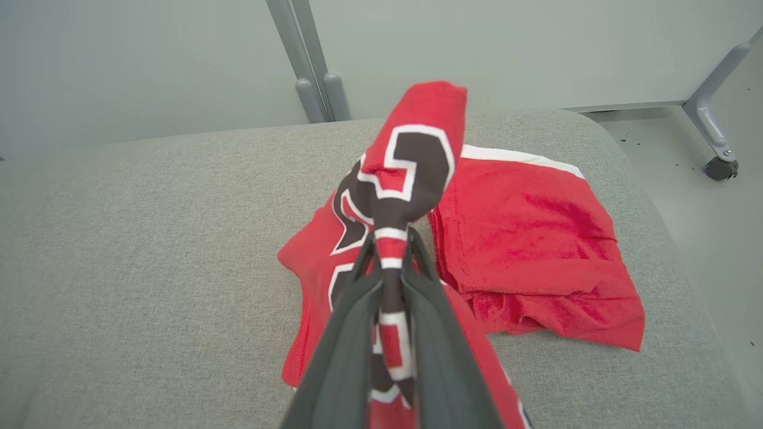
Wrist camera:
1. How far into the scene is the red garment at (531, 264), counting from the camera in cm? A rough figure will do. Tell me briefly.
Depth: 22 cm.
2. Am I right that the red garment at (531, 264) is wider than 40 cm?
No
